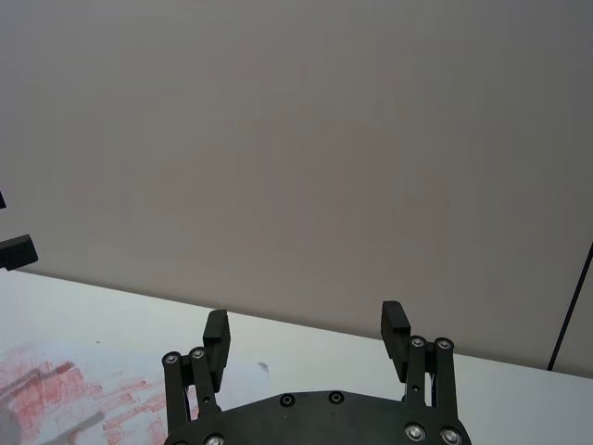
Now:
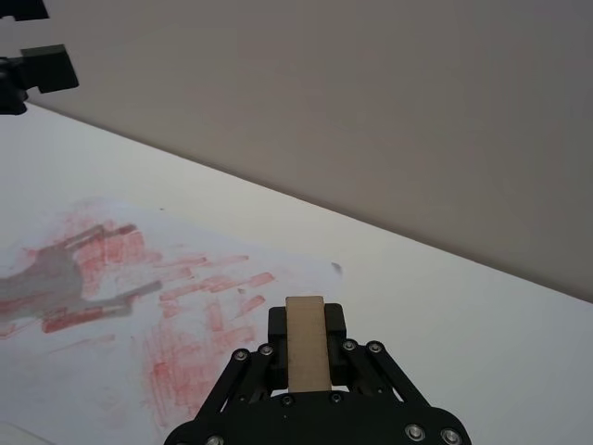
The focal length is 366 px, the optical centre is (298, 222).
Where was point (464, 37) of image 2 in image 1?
[327, 177]
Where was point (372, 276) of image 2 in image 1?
[293, 368]
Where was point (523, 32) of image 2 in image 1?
[363, 172]
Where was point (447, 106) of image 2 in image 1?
[326, 223]
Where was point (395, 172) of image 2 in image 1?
[300, 277]
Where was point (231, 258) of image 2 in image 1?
hidden
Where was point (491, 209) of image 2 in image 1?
[378, 294]
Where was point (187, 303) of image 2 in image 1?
[131, 427]
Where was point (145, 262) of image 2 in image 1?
[85, 396]
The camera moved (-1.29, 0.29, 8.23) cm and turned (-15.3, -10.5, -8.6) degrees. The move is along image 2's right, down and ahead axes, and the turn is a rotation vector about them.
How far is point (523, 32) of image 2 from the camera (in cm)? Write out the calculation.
Same point in image 1: (363, 172)
Lens distortion: small
Corrected for the turn = (363, 172) rotated by (15.3, 10.5, 8.6) degrees = (459, 78)
Shift in x = 459 - 523 = -64 px
Pixels from centre = 459 - 298 = 161 px
Depth = (focal length × move right - pixels from centre × move ahead) / shift = (366 × (-1.29) - 161 × 8.23) / (-64) = (-472.14 - 1325.03) / (-64) = -1797.17 / (-64) = 28.1 cm
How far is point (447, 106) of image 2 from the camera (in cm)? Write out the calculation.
Same point in image 1: (326, 223)
Lens distortion: small
Corrected for the turn = (326, 223) rotated by (15.3, 10.5, 8.6) degrees = (405, 131)
Shift in x = 405 - 447 = -42 px
Pixels from centre = 405 - 298 = 107 px
Depth = (focal length × move right - pixels from centre × move ahead) / shift = (366 × (-1.29) - 107 × 8.23) / (-42) = (-472.14 - 880.61) / (-42) = -1352.75 / (-42) = 32.2 cm
